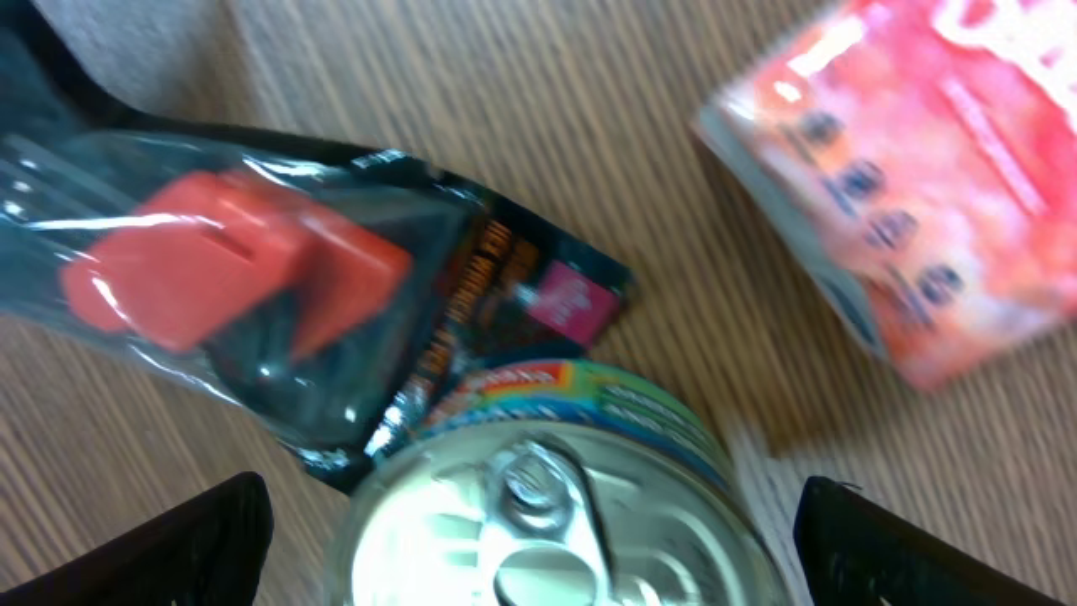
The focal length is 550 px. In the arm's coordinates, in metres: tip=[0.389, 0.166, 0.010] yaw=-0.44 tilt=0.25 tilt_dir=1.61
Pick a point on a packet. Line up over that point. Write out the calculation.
Packet: pixel (312, 275)
Spot straight below the gripper: (531, 501)
Gap right in the image ≈ -0.041 m
Gap up in the image ≈ 0.038 m
Image right, in the arm's axes = (cos(yaw), sin(yaw)) = (cos(-0.44), sin(-0.44)) = (0.905, -0.426)
Image up, in the arm's axes = (-sin(yaw), cos(yaw)) = (0.426, 0.905)
Move = gap right × image right + gap up × image up = -0.041 × (0.905, -0.426) + 0.038 × (0.426, 0.905) = (-0.021, 0.052) m
New position = tip + move = (0.389, 0.166) + (-0.021, 0.052) = (0.368, 0.218) m
Length of the move = √((-0.021)² + 0.052²) = 0.056 m
Lined up before the move (within 0.02 m)? 0.056 ≥ 0.02, so no
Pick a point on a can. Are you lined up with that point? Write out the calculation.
Can: pixel (556, 499)
Spot straight below the gripper: (531, 501)
Gap right in the image ≈ 0.005 m
Gap up in the image ≈ 0.011 m
Image right, in the arm's axes = (cos(yaw), sin(yaw)) = (cos(-0.44), sin(-0.44)) = (0.905, -0.426)
Image up, in the arm's axes = (-sin(yaw), cos(yaw)) = (0.426, 0.905)
Move = gap right × image right + gap up × image up = 0.005 × (0.905, -0.426) + 0.011 × (0.426, 0.905) = (0.009, 0.008) m
New position = tip + move = (0.389, 0.166) + (0.009, 0.008) = (0.398, 0.174) m
Length of the move = √(0.009² + 0.008²) = 0.012 m
Lined up (within 0.02 m)? 0.012 < 0.02, so yes
